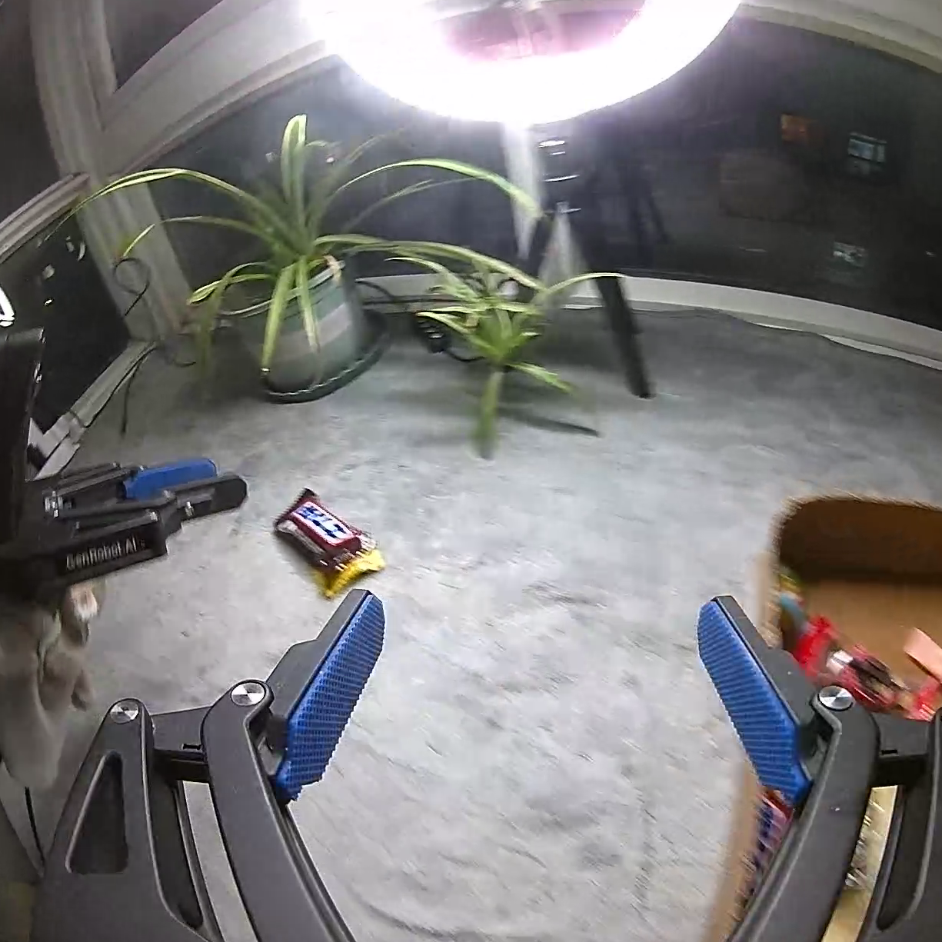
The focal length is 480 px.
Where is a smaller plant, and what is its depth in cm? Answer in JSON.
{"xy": [497, 311], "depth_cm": 32.4}
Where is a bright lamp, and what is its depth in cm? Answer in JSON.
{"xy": [549, 92], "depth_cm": 21.5}
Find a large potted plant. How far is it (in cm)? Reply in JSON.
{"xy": [305, 207], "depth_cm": 34.2}
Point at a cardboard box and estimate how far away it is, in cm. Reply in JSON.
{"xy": [882, 568], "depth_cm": 23.5}
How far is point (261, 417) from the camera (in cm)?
42.5
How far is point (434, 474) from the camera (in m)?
0.344
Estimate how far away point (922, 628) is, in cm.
20.6
